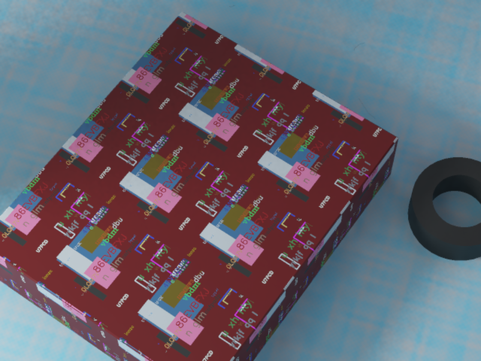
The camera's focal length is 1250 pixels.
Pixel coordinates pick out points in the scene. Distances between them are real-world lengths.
the spot at pixel (176, 284) → the spot at pixel (446, 164) length ... 16.9 centimetres
point-to-point distance the spot at pixel (62, 339)–the spot at pixel (134, 172) ... 9.7 centimetres
viewer distance to the spot at pixel (134, 172) ... 66.2 centimetres
true distance the spot at pixel (440, 256) to the spot at pixel (425, 273) ... 1.3 centimetres
camera-to-spot at pixel (446, 164) distance ... 69.1 centimetres
